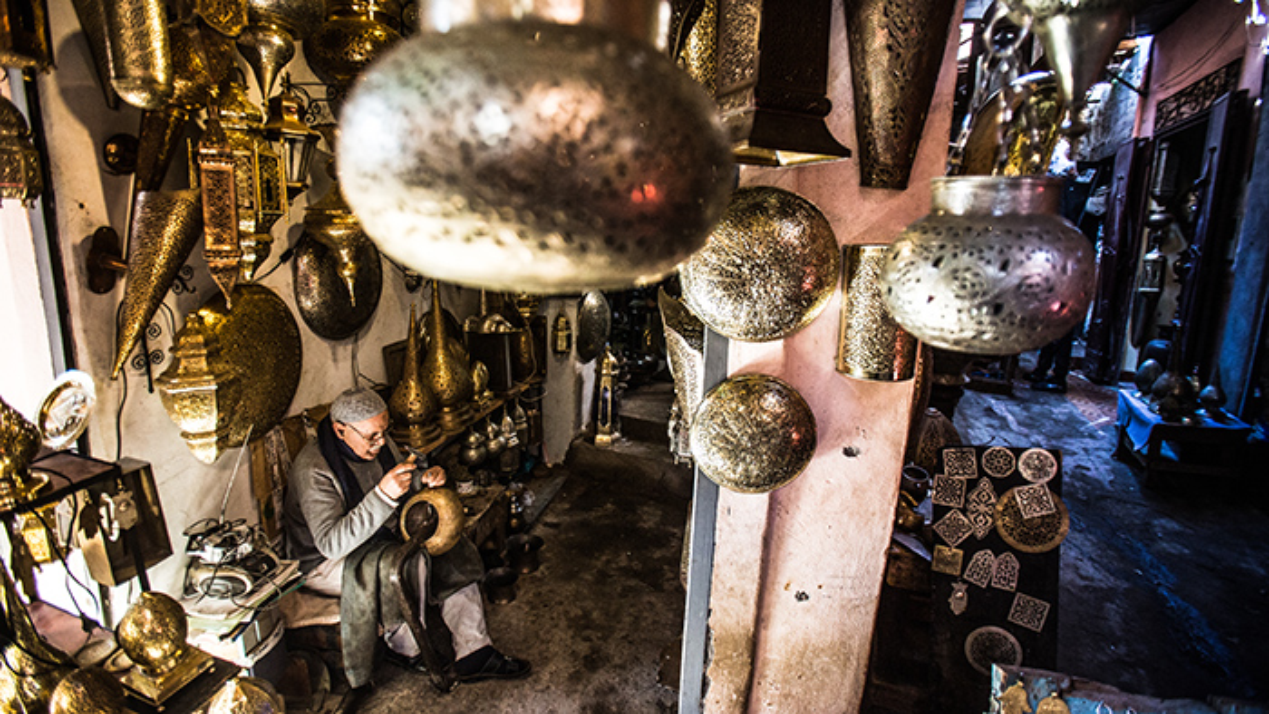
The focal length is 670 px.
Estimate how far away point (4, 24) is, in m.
1.409
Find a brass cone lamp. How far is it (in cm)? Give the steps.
Location: (154, 260)
Edge pixels: (113, 377), (178, 191)
Size in pixels = √((178 − 113)² + (377 − 191)²) = 197 px
True size ≈ 55.2 cm
Distance = focal length × true size ÷ size in pixels = 670 × 55.2 ÷ 197 = 187.7 cm
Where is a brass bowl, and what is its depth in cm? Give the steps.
Location: (764, 267)
Edge pixels: (709, 325), (818, 209)
Size in pixels = √((818 − 709)² + (325 − 209)²) = 159 px
True size ≈ 29.6 cm
Distance = focal length × true size ÷ size in pixels = 670 × 29.6 ÷ 159 = 124.7 cm
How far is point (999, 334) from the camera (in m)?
0.848
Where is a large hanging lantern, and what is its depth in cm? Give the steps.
Location: (990, 267)
Edge pixels: (885, 287), (1092, 247)
Size in pixels = √((1092 − 885)² + (287 − 247)²) = 211 px
True size ≈ 26.7 cm
Distance = focal length × true size ÷ size in pixels = 670 × 26.7 ÷ 211 = 84.8 cm
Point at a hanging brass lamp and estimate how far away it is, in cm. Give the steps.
Location: (252, 176)
Edge pixels: (238, 80), (252, 278)
Size in pixels = √((252 − 238)² + (278 − 80)²) = 198 px
True size ≈ 54.7 cm
Distance = focal length × true size ÷ size in pixels = 670 × 54.7 ÷ 198 = 185.1 cm
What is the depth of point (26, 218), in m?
1.749
